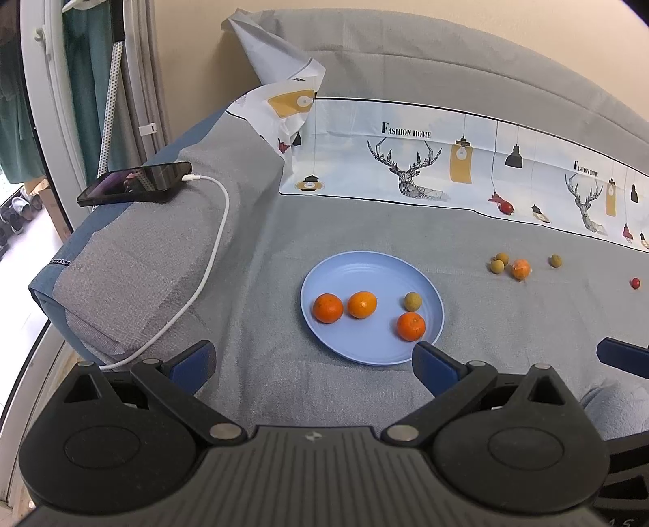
The estimated depth of the point at (469, 321) from the camera is 38.9 centimeters.
The point at (151, 240) lies at roughly 25.8 centimeters from the camera.
The distance from the camera to the point at (385, 64) is 56.4 centimeters.
Between the point at (307, 217) and the point at (227, 259), the one lying at greater depth is the point at (307, 217).
From the point at (398, 462) to the point at (227, 259) it is 33.2 centimeters.
